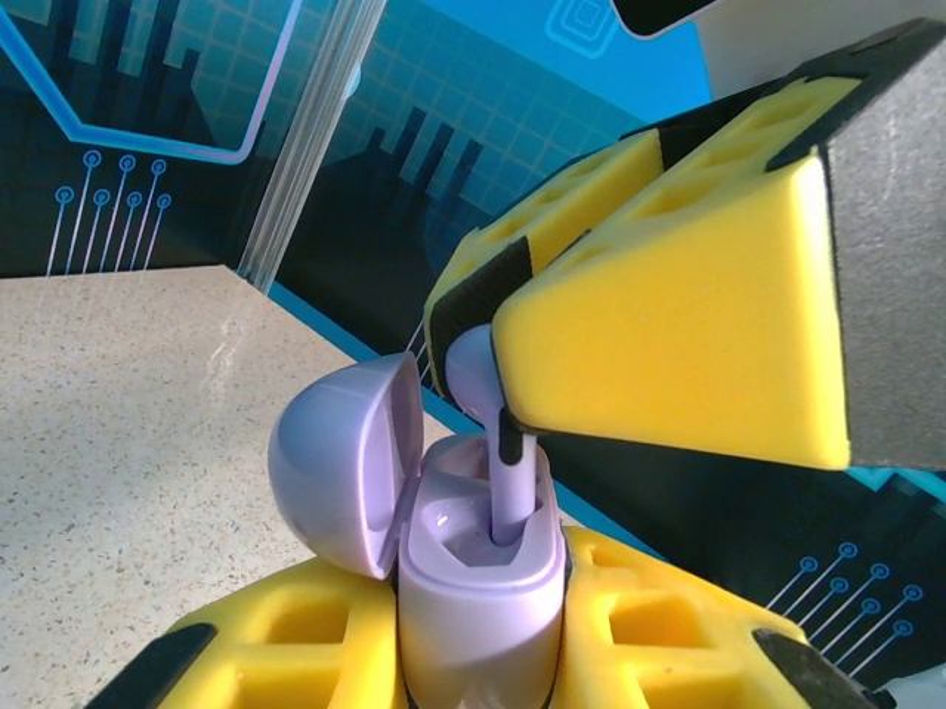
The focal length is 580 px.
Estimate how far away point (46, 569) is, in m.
0.330
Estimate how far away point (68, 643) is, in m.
0.303
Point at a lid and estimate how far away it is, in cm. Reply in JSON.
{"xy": [346, 443], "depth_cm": 6.8}
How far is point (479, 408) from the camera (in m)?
0.077
